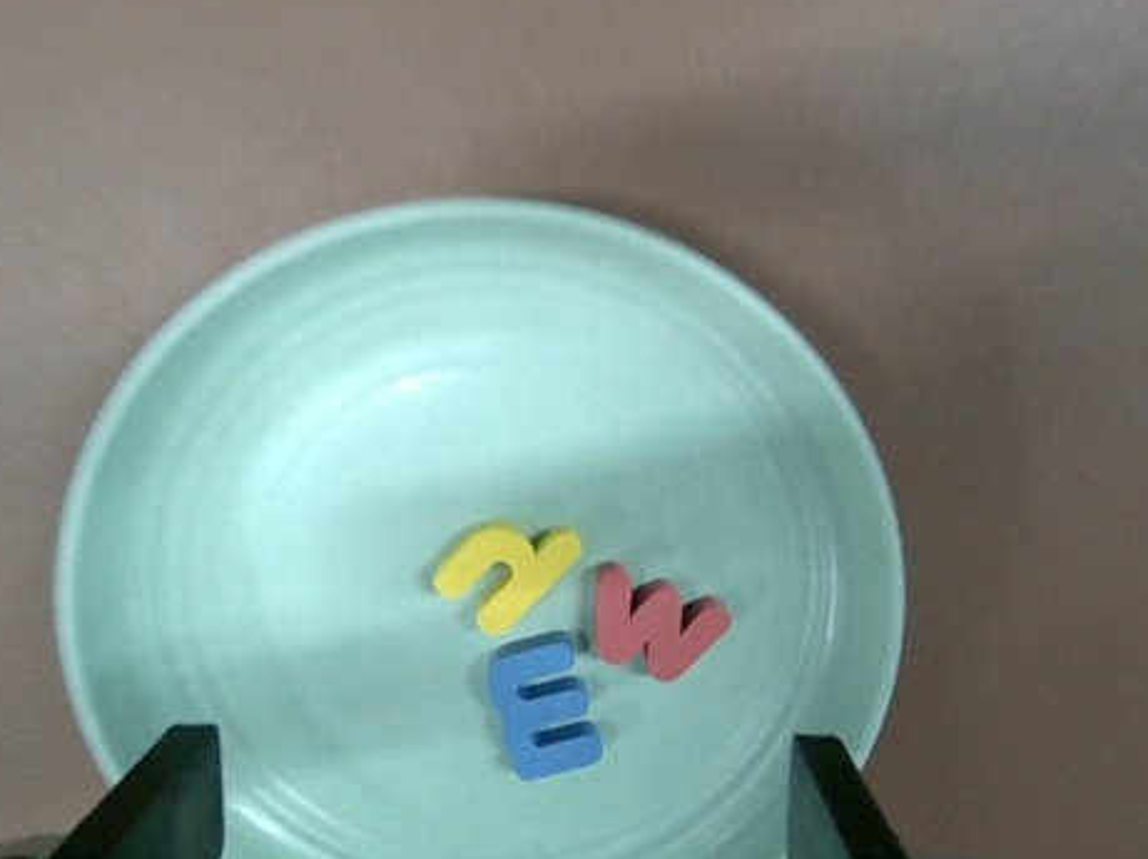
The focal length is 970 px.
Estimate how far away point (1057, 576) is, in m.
0.261
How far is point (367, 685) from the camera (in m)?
0.256
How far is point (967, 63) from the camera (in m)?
0.234
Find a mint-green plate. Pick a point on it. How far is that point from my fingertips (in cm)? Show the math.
Where the fingertips would meet: at (507, 781), depth ≈ 16.4 cm
Mint-green plate: at (419, 374), depth ≈ 23.9 cm
Forward = object depth − fingertip depth = 23.9 − 16.4 = 7.5 cm
Right of the fingertips ≈ -2.6 cm
Down from the fingertips ≈ -7.3 cm
Total distance = √(forward² + right² + down²) = √(7.5² + (-2.6)² + (-7.3)²) = 10.8 cm
